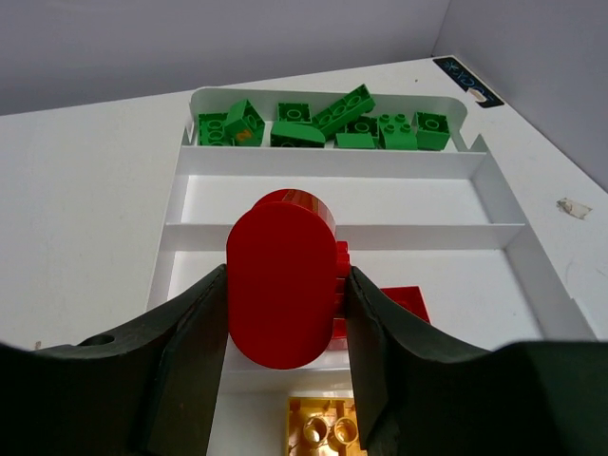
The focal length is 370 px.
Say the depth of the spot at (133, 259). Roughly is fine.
27 centimetres
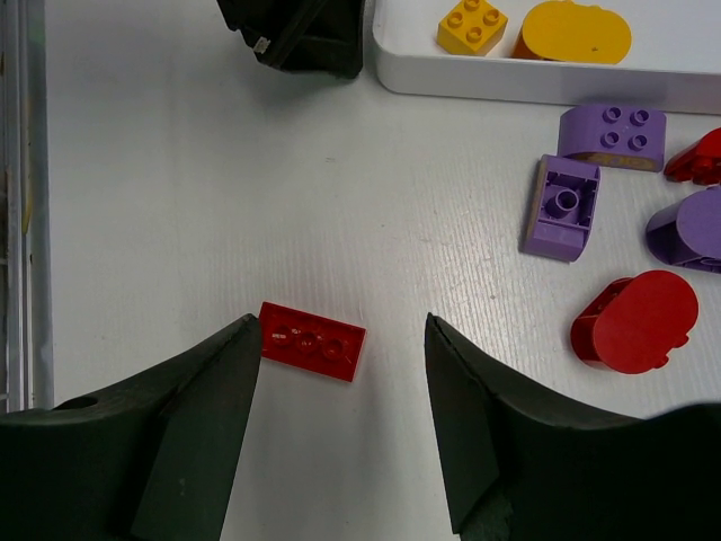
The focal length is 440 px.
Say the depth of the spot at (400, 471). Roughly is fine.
26 centimetres
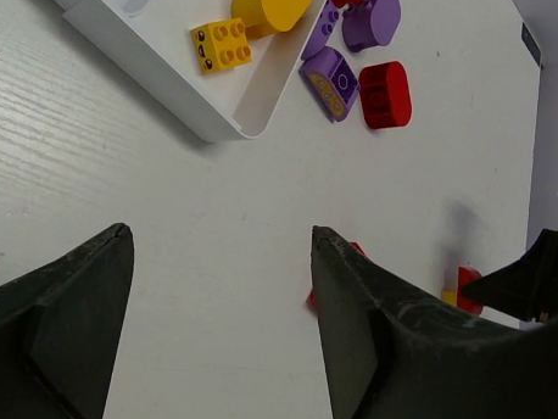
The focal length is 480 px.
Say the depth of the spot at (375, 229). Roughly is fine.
50 centimetres
